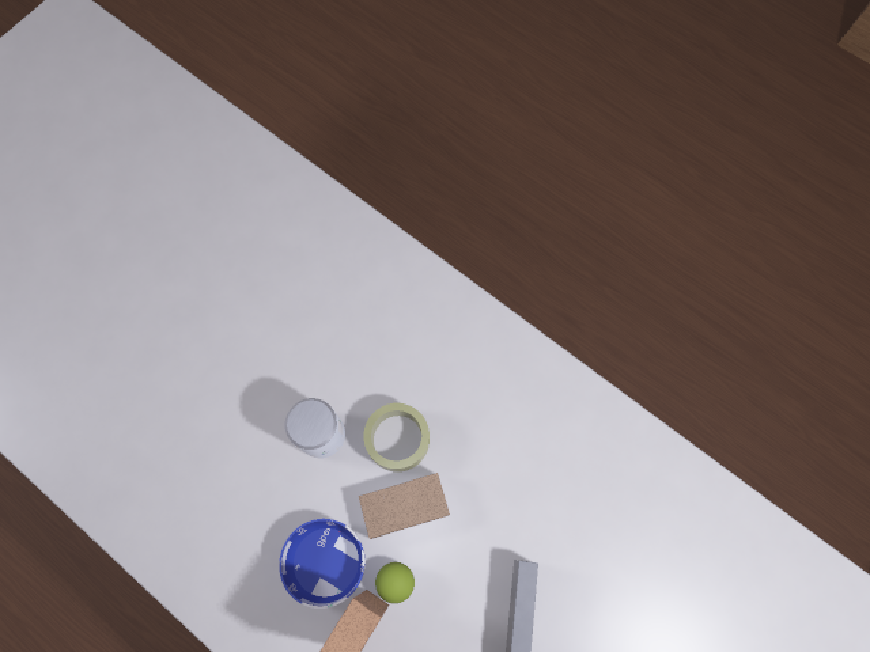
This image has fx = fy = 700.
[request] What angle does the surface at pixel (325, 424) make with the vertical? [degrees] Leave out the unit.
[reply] 89
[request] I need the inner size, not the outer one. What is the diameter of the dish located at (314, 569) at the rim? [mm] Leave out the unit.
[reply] 116
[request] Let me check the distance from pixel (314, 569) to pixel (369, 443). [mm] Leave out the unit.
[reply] 201
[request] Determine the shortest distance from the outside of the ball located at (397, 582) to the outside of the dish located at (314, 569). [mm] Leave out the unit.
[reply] 19
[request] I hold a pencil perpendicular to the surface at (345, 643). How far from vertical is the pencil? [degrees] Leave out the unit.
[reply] 0
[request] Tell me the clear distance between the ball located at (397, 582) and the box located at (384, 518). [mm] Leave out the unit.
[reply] 40
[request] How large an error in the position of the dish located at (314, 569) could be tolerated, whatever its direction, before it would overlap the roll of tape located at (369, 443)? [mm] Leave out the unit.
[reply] 98
